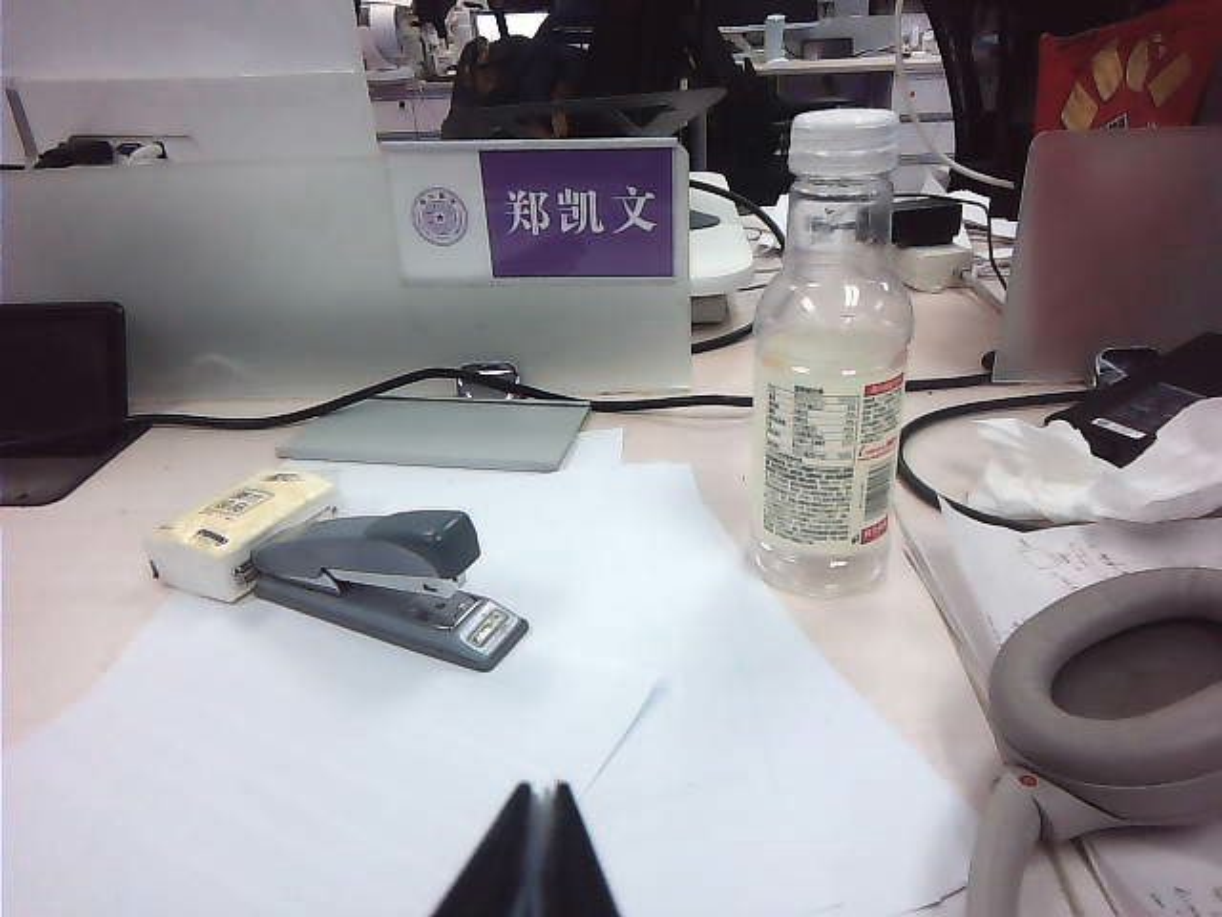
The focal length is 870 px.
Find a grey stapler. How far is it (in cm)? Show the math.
Position in the image: (379, 577)
Edge pixels: (374, 637), (417, 510)
Span in pixels = sqrt((417 - 374)**2 + (637 - 510)**2) = 134 px
Actual span ~ 6.1 cm
Distance from the camera = focal length * actual span / span in pixels = 870 * 6.1 / 134 = 39.6 cm
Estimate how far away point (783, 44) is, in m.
3.538
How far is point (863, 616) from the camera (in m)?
0.383
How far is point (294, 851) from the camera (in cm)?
28.7
